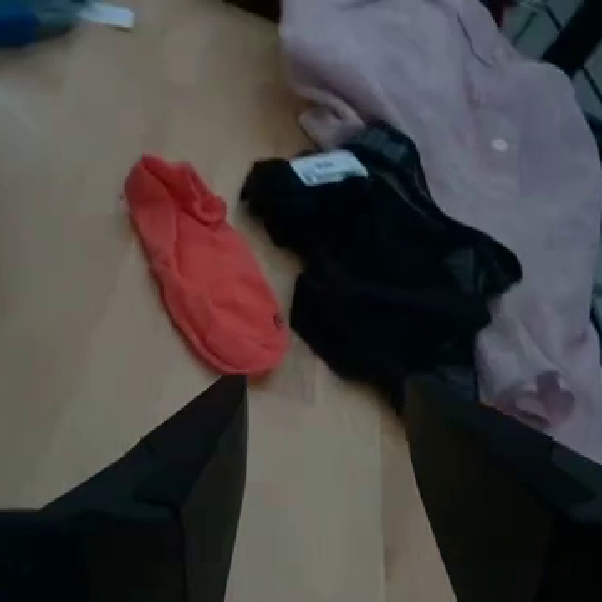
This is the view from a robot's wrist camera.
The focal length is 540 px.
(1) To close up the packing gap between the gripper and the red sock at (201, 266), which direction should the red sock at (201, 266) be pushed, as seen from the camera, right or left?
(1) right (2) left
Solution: (1) right
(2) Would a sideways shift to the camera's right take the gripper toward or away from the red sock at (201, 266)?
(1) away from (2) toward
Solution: (1) away from
